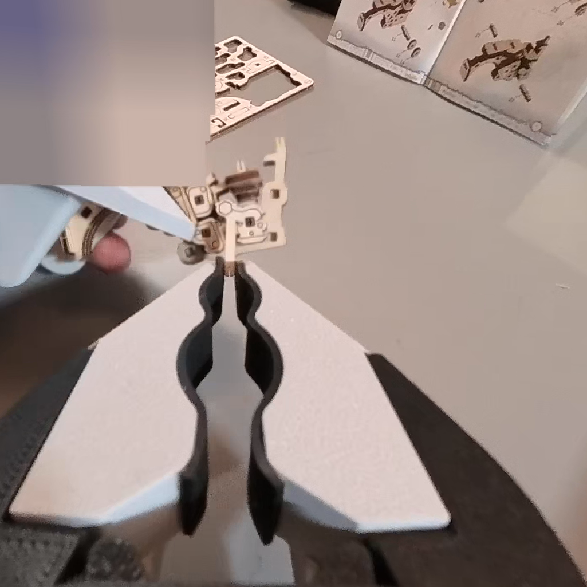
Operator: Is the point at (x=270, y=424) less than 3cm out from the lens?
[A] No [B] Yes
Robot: [A]
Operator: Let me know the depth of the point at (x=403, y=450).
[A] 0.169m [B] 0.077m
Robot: [B]
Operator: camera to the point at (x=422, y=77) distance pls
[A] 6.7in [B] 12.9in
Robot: [B]
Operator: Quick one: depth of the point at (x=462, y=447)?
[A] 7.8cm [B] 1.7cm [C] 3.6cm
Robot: [A]
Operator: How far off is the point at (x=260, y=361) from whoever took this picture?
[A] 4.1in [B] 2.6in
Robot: [A]
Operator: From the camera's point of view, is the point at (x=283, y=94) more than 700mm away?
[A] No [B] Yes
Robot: [A]
